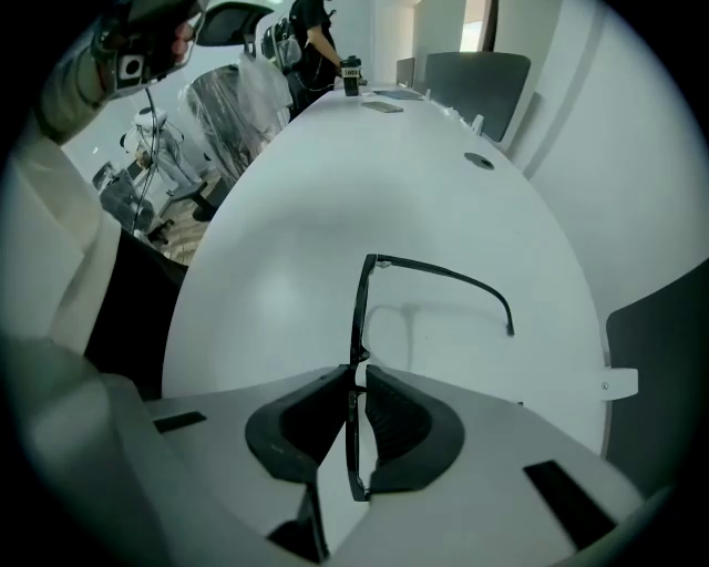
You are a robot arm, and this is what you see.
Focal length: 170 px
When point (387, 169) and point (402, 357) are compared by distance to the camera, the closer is point (402, 357).
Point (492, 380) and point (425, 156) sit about 351 millimetres from each other.
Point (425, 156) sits 252 millimetres from the camera.
